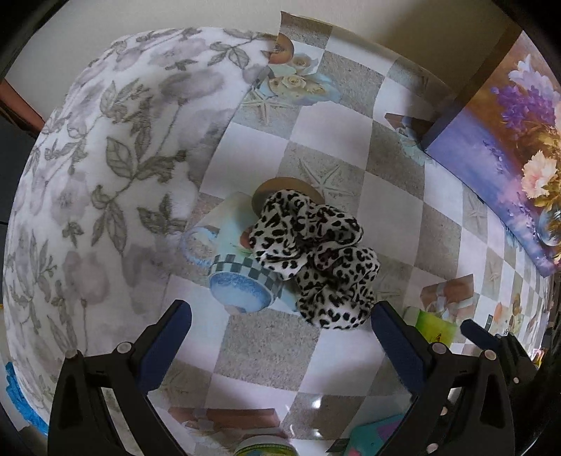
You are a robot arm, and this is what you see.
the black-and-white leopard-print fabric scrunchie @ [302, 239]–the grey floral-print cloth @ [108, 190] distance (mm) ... 165
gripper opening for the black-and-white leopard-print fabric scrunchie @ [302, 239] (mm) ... 51
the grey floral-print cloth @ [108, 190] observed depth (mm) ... 137
